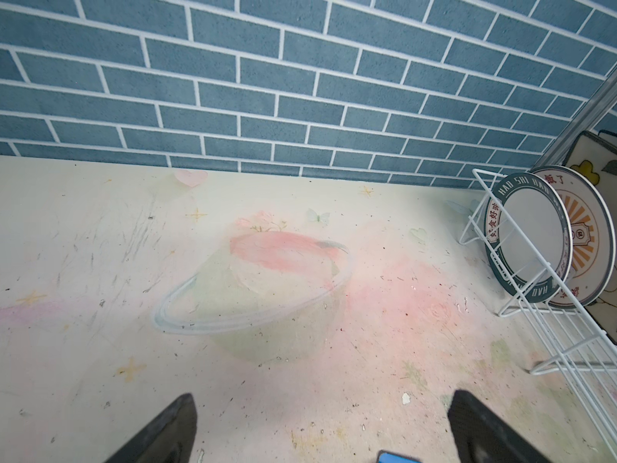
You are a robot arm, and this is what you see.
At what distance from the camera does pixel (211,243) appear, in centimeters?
37.8
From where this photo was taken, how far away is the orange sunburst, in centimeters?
30.8
